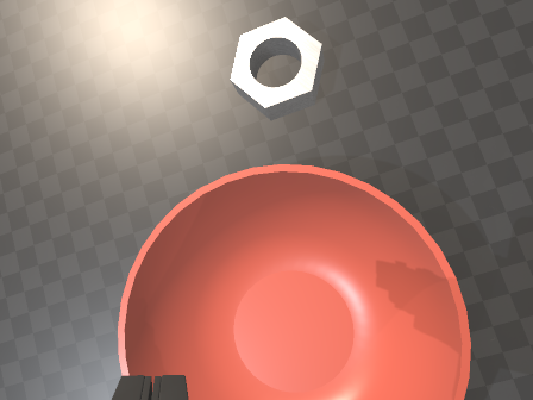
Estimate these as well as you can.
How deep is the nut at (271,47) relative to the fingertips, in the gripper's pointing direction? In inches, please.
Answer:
6.7 in
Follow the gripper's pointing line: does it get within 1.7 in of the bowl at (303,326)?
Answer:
No
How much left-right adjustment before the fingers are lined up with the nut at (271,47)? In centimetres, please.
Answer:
Right 4.6 cm
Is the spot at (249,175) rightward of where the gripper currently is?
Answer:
Yes
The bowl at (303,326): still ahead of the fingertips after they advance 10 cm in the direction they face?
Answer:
Yes
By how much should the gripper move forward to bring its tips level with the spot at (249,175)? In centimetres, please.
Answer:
11.5 cm
